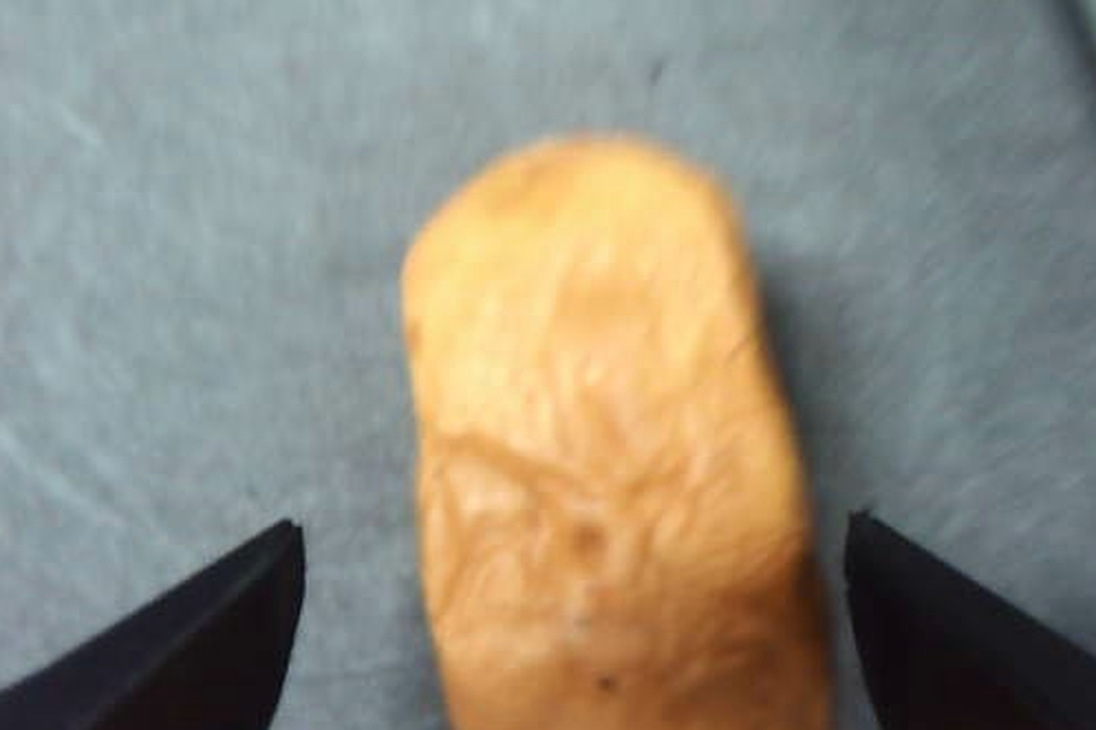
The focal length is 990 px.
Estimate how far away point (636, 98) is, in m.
0.178
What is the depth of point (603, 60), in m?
0.179
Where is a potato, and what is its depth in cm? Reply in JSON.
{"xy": [622, 581], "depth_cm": 11.3}
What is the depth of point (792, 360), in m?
0.167
